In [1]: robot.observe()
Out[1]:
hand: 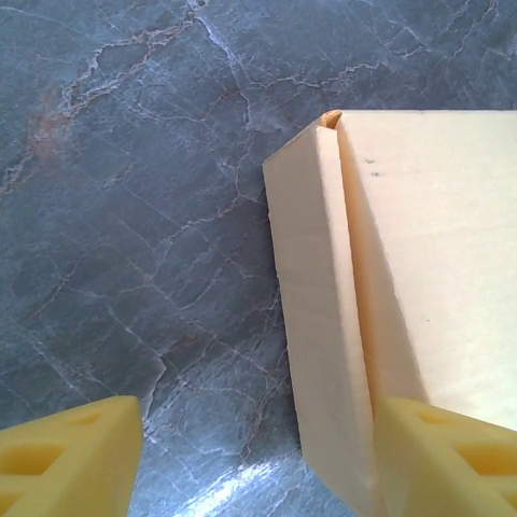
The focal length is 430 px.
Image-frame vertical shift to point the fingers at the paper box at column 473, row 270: Up.
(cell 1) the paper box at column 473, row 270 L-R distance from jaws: Right 5.5 cm.
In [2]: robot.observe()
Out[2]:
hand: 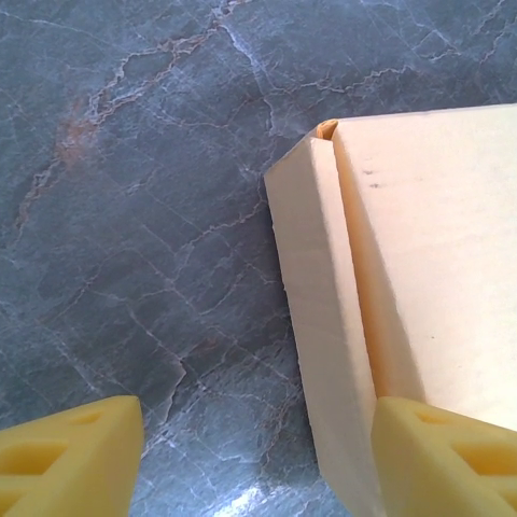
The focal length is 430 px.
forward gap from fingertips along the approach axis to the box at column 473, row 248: 2.9 cm.
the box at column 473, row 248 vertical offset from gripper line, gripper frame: Up 2.8 cm.
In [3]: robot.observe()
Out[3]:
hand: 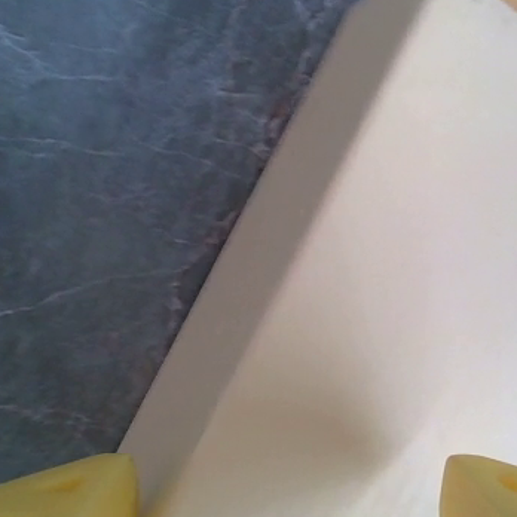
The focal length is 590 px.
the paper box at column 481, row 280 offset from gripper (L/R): Right 3.4 cm.
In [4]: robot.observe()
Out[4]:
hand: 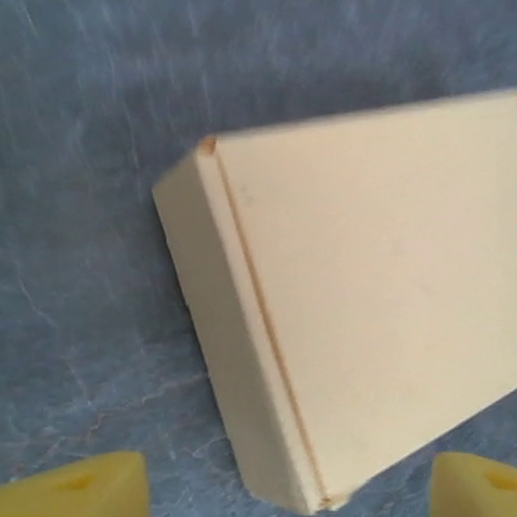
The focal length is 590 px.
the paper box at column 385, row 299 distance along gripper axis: 8.4 cm.
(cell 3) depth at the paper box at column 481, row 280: 10.3 cm.
